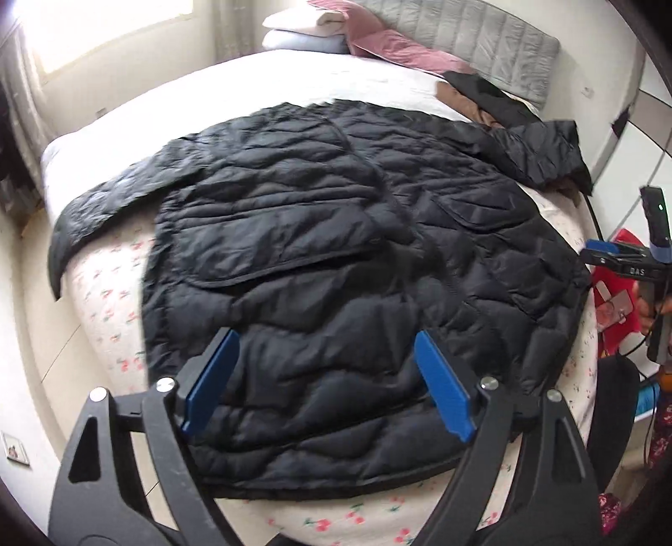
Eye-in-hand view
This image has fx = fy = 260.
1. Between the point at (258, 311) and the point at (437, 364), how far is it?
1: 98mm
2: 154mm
2
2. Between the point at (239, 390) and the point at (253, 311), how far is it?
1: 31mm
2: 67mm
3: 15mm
2
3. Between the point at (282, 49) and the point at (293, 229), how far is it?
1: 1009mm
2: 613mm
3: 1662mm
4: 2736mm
3
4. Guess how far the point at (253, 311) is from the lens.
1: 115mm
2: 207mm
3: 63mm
2
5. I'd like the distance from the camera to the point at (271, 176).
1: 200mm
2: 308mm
2
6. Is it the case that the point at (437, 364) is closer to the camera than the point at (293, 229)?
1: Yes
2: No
1
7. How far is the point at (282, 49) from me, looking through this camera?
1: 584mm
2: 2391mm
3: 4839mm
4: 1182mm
4
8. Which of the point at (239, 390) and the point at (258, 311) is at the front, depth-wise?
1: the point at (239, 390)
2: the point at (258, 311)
1
